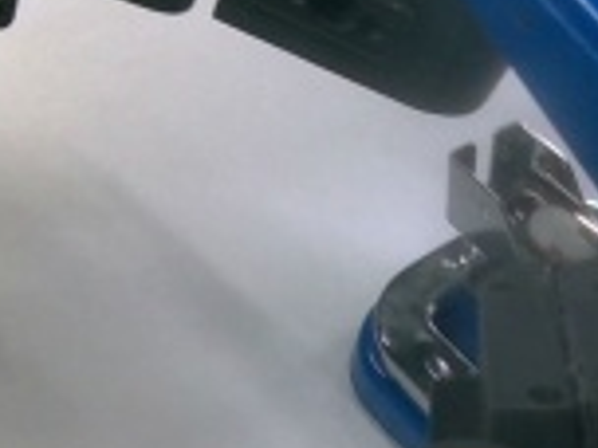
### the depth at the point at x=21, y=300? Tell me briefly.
Estimated at 17.6cm.

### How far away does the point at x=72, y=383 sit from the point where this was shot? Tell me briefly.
About 16.0cm.

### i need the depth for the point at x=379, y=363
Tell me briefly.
Roughly 13.9cm from the viewpoint.

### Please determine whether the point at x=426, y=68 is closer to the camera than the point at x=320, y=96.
yep

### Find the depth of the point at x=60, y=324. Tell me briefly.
Somewhere near 17.0cm.

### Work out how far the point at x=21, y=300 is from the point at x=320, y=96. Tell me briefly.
Around 8.2cm.

